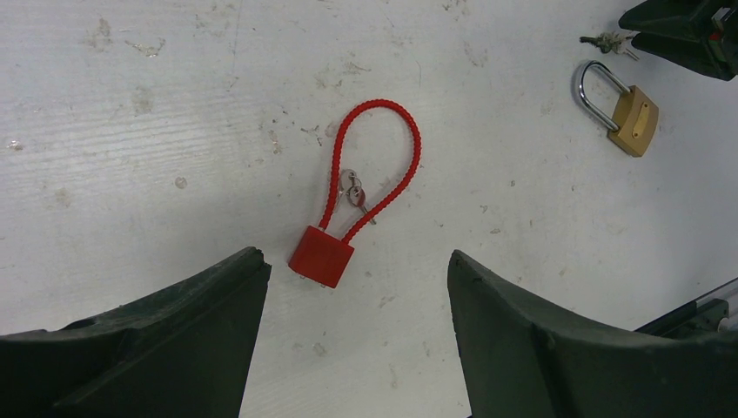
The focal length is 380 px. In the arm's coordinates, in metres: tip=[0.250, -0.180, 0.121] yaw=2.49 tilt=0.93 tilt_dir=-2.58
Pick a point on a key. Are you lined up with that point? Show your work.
Key: at (357, 196)
Where the gripper would land if lowered straight down: (289, 232)
Error right in the picture ≈ 0.047 m
Error up in the picture ≈ 0.024 m
Picture right, in the arm's axes = (cos(yaw), sin(yaw)) = (cos(2.49), sin(2.49)) = (-0.795, 0.606)
Picture up, in the arm's axes = (-sin(yaw), cos(yaw)) = (-0.606, -0.795)
Move = error right × picture right + error up × picture up = 0.047 × (-0.795, 0.606) + 0.024 × (-0.606, -0.795) = (-0.052, 0.009) m
New position = tip + move = (0.250, -0.180) + (-0.052, 0.009) = (0.198, -0.171) m
Length of the move = √((-0.052)² + 0.009²) = 0.053 m
Lined up (within 0.02 m)? 0.053 ≥ 0.02, so no
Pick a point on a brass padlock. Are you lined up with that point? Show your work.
Brass padlock: at (631, 125)
Where the gripper would land if lowered straight down: (289, 232)
Error right in the picture ≈ 0.331 m
Error up in the picture ≈ 0.095 m
Picture right, in the arm's axes = (cos(yaw), sin(yaw)) = (cos(2.49), sin(2.49)) = (-0.795, 0.606)
Picture up, in the arm's axes = (-sin(yaw), cos(yaw)) = (-0.606, -0.795)
Move = error right × picture right + error up × picture up = 0.331 × (-0.795, 0.606) + 0.095 × (-0.606, -0.795) = (-0.321, 0.125) m
New position = tip + move = (0.250, -0.180) + (-0.321, 0.125) = (-0.071, -0.055) m
Length of the move = √((-0.321)² + 0.125²) = 0.344 m
Lined up (within 0.02 m)? 0.344 ≥ 0.02, so no
